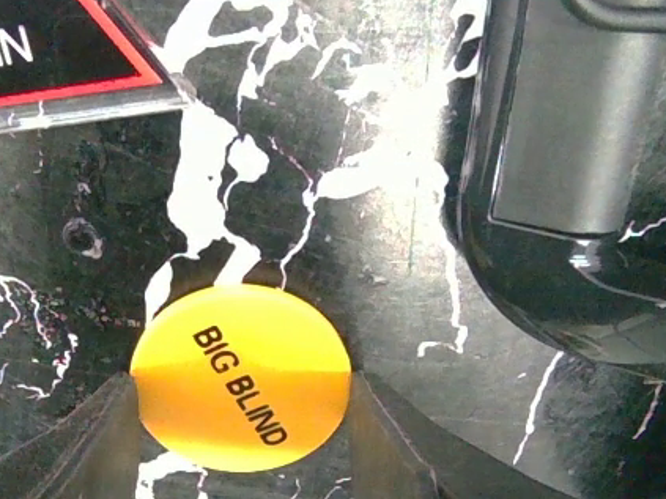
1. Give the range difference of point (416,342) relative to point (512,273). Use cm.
Point (416,342) is 2.5cm farther back.
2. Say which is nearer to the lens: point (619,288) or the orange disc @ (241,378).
Closer: point (619,288)
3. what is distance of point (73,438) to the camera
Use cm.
9.7cm from the camera.
